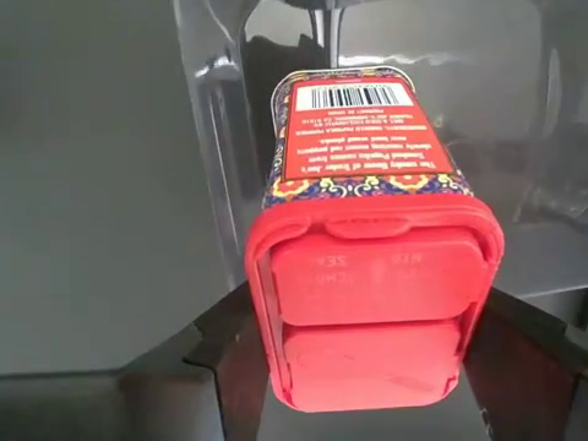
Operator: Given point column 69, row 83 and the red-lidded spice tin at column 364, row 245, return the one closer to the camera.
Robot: red-lidded spice tin at column 364, row 245
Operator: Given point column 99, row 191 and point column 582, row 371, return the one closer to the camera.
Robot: point column 582, row 371
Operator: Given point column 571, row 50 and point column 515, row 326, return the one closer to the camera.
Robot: point column 515, row 326
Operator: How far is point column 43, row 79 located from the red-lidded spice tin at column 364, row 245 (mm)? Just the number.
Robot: 167
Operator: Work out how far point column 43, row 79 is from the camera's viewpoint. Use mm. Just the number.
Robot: 172
